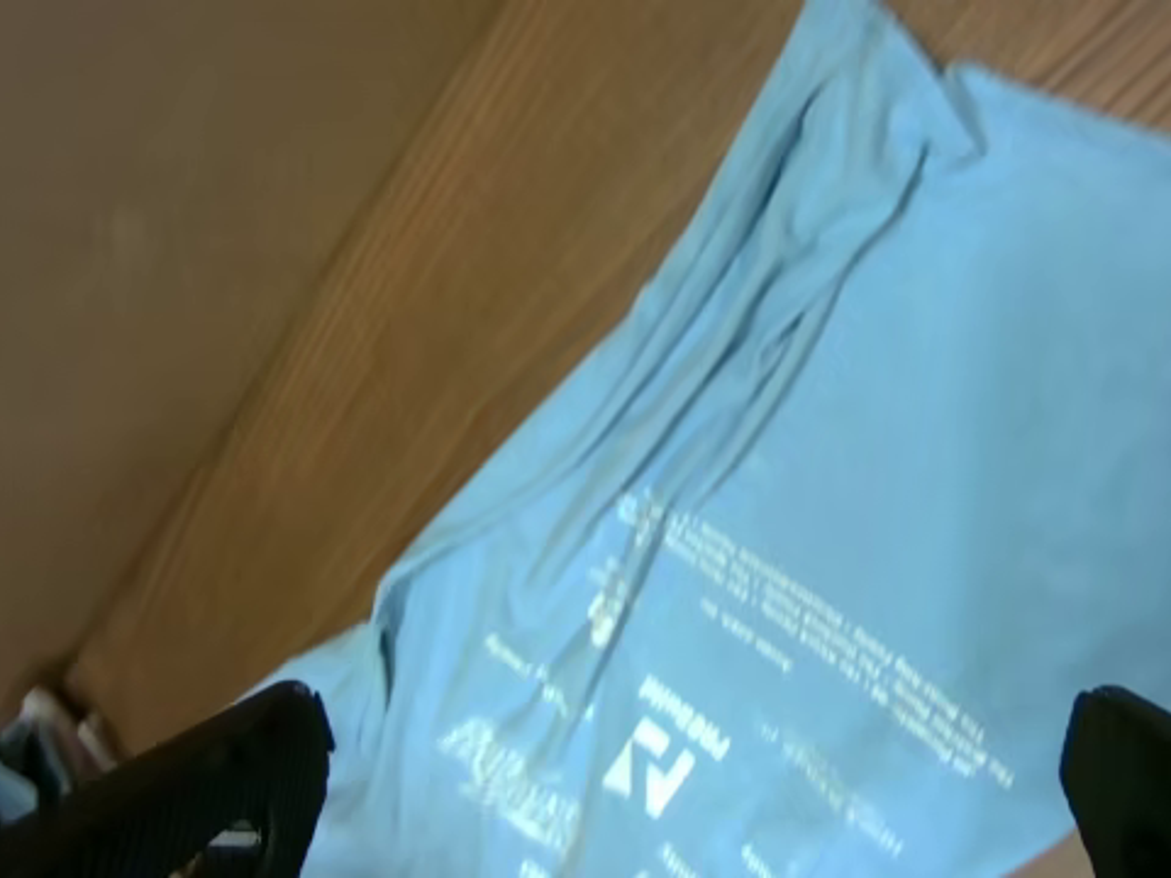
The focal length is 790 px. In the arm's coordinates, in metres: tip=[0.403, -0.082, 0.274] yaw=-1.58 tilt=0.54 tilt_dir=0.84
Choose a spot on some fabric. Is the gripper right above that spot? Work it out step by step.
Fabric: at (1008, 437)
Where the gripper would land: (961, 470)
Gap right in the picture: about 0.019 m
Gap up in the picture: about 0.015 m
Picture right, in the arm's axes = (cos(yaw), sin(yaw)) = (cos(-1.58), sin(-1.58)) = (-0.009, -1.000)
Picture up, in the arm's axes = (-sin(yaw), cos(yaw)) = (1.000, -0.009)
Move = gap right * picture right + gap up * picture up = 0.019 * (-0.009, -1.000) + 0.015 * (1.000, -0.009) = (0.015, -0.019) m
Target = tip + move = (0.403, -0.082) + (0.015, -0.019) = (0.418, -0.101) m
Length of the move = sqrt(0.015^2 + (-0.019)^2) = 0.024 m
Lined up (within 0.02 m)? 0.024 >= 0.02, so no
